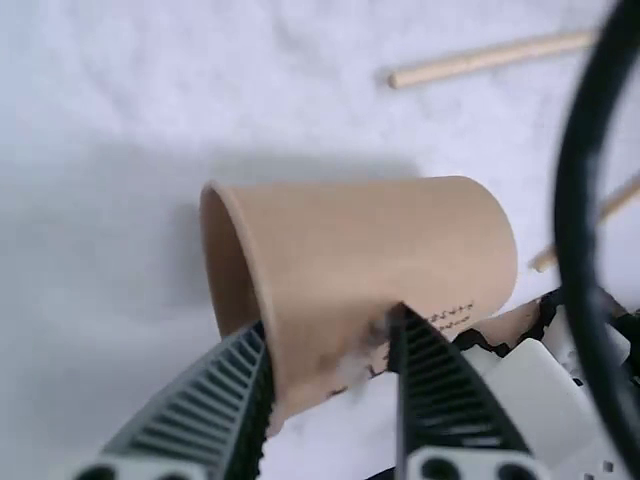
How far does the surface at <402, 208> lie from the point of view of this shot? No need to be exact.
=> Roughly 0.15 metres
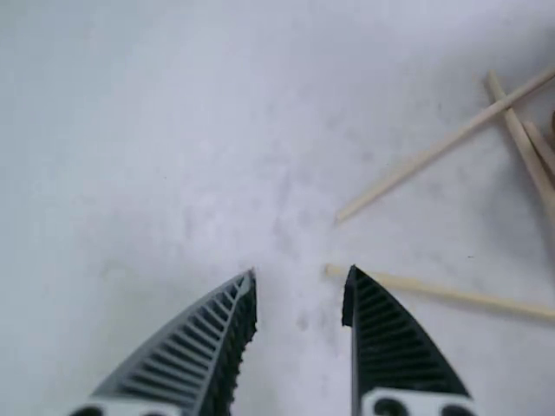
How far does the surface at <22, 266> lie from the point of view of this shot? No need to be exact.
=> Roughly 0.20 metres
